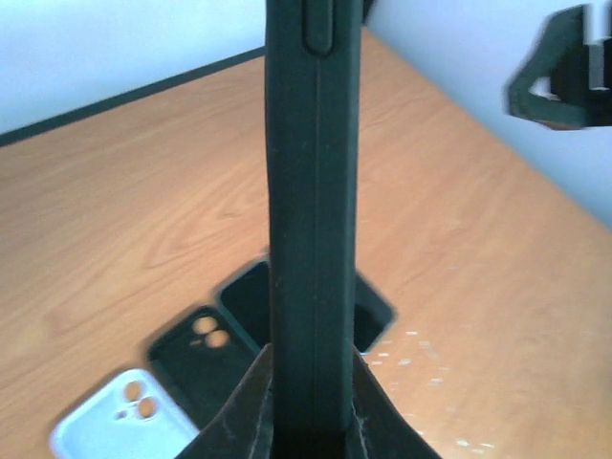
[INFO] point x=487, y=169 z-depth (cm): 59.5
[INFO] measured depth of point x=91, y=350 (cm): 31.5
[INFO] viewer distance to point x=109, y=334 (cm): 32.6
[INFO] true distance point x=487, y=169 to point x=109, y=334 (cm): 56.9
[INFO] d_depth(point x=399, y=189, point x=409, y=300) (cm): 8.7
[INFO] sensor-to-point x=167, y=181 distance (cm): 42.1
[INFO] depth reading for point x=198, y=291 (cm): 36.7
